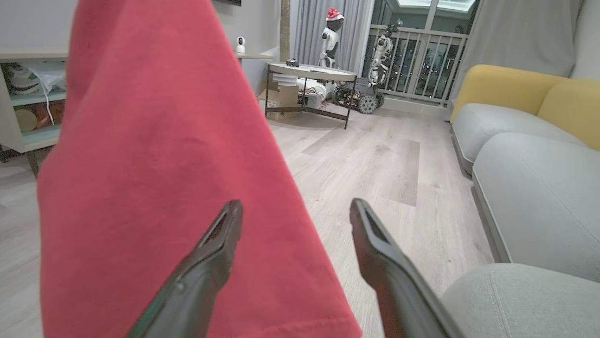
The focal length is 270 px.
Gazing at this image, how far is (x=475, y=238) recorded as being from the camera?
1.128m

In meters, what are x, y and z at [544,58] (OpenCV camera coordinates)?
(2.502, -1.126, 2.738)

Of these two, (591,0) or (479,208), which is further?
(591,0)

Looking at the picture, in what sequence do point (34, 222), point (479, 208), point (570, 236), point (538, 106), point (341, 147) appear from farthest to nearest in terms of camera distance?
point (538, 106)
point (341, 147)
point (479, 208)
point (34, 222)
point (570, 236)

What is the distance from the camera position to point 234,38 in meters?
2.537

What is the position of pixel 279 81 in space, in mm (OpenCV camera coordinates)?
(-183, -790, 2434)

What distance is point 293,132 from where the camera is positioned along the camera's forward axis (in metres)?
2.211

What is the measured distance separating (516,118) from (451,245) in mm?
1282

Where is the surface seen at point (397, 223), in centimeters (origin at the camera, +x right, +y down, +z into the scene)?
(41.2, 23.1, 116.8)

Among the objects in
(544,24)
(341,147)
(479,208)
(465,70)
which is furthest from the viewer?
(465,70)

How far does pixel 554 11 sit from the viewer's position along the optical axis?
2655mm

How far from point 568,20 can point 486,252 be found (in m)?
3.053

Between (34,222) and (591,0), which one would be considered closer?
(34,222)

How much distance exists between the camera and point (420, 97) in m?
3.772

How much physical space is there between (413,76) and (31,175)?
401.1 cm

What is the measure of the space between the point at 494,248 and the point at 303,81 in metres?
2.266

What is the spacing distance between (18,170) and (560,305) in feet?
6.182

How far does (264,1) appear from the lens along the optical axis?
2851mm

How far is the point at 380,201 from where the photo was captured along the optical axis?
1328 millimetres

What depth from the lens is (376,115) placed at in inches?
125.94

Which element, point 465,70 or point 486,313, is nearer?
point 486,313

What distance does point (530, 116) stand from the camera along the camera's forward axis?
1.970 metres

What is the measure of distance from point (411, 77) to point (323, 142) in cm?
244.5
